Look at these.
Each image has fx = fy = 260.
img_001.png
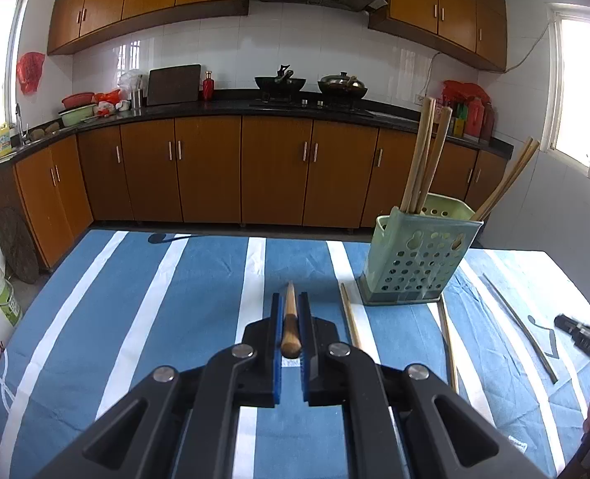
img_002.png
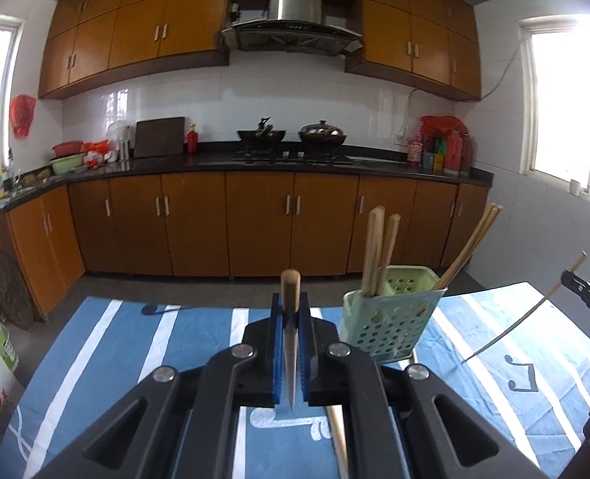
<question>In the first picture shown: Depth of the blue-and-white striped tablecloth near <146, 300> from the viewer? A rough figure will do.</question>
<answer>277 mm or so.</answer>
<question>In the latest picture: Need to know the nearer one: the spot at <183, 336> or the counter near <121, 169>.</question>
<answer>The nearer one is the spot at <183, 336>.</answer>
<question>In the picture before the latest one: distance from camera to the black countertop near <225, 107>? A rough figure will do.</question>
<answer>Around 1183 mm.</answer>
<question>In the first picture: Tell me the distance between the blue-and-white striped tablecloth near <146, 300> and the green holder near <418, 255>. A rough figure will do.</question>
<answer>I get 335 mm.</answer>
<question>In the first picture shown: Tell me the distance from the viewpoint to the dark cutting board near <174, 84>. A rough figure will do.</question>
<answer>I'd estimate 1404 mm.</answer>
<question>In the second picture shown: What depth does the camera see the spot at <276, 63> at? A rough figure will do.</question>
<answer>Its depth is about 1524 mm.</answer>
